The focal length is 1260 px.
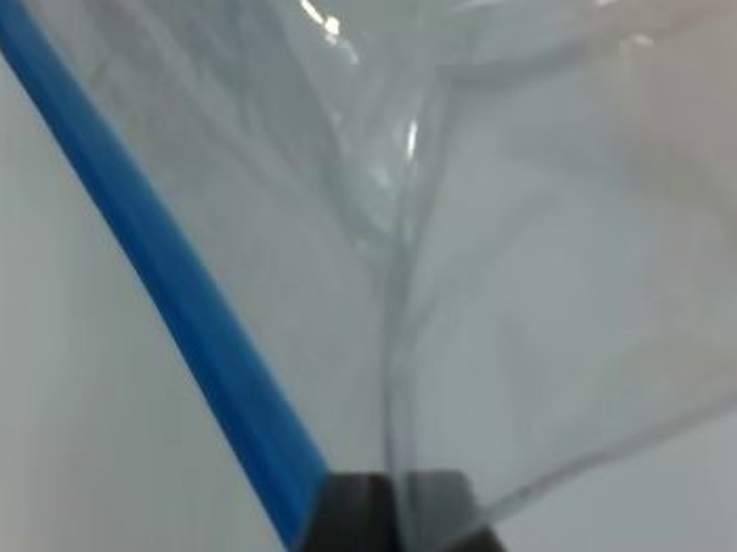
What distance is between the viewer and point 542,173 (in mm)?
297

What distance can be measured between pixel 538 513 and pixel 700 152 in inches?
3.77

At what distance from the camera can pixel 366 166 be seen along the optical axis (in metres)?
0.349

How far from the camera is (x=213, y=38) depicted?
1.339ft

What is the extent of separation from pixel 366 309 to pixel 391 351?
1.6 centimetres

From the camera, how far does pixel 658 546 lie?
27.6 centimetres

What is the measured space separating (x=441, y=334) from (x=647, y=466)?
7.0cm

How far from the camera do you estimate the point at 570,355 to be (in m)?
0.292

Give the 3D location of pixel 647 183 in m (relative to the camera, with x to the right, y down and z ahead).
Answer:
(0.060, -0.020, 0.272)

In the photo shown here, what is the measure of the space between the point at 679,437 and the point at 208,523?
0.203 metres

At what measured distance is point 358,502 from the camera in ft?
0.355

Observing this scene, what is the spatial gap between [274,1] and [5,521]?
300 millimetres

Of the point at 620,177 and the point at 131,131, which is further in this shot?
the point at 131,131

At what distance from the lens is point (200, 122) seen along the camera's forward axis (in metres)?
0.416

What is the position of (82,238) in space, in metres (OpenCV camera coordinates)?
(-0.112, -0.015, 0.494)

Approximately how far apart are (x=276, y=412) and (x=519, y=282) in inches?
4.49

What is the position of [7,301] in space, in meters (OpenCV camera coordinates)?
(-0.159, 0.011, 0.557)

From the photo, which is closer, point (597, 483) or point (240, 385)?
point (597, 483)

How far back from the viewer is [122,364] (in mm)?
472

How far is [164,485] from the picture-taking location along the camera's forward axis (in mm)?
450
